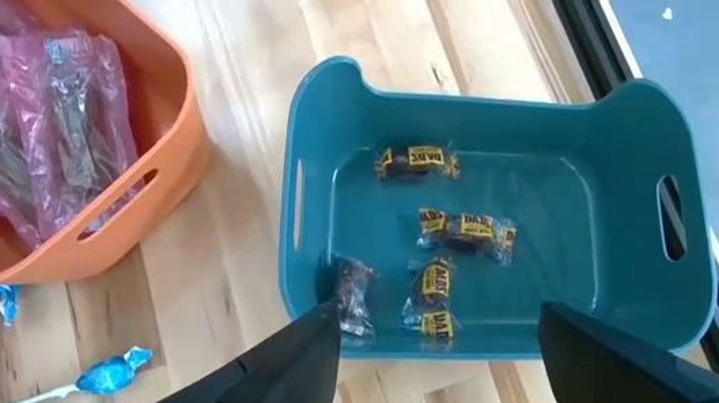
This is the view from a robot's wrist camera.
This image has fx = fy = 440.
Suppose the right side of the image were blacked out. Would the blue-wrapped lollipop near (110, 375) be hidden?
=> no
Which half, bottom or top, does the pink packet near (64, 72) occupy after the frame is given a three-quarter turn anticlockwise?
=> top
